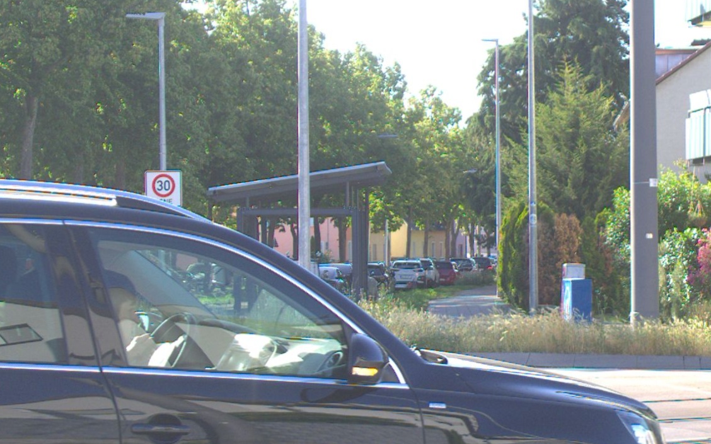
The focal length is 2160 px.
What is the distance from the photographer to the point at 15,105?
2031 inches

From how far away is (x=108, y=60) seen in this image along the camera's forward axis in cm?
5042

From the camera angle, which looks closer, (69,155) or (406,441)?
(406,441)

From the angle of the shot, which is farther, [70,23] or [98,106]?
[98,106]

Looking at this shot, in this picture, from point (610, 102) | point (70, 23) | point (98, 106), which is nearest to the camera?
point (70, 23)

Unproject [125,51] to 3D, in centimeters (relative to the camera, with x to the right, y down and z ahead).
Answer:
(-534, -395, 5035)

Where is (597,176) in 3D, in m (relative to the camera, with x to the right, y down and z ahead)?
(8.60, -1.59, 76.59)

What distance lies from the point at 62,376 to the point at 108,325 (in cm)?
42

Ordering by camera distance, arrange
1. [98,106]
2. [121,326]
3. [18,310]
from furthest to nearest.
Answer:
[98,106], [121,326], [18,310]

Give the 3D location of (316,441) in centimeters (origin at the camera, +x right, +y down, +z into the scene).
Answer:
(-12, 68, 672)

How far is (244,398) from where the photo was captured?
21.9 ft

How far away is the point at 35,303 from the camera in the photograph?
6.62 metres

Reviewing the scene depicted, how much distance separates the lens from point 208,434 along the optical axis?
21.5ft

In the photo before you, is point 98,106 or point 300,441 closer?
point 300,441

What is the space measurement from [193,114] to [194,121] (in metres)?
0.40

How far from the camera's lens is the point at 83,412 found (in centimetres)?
640

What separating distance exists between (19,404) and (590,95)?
72605 mm

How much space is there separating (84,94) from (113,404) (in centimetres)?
5236

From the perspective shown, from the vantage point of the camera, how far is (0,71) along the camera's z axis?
166 feet

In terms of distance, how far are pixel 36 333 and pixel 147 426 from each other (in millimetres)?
435

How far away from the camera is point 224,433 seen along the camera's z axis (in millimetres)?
6549

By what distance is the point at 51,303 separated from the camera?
667cm

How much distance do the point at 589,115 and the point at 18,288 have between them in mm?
72454
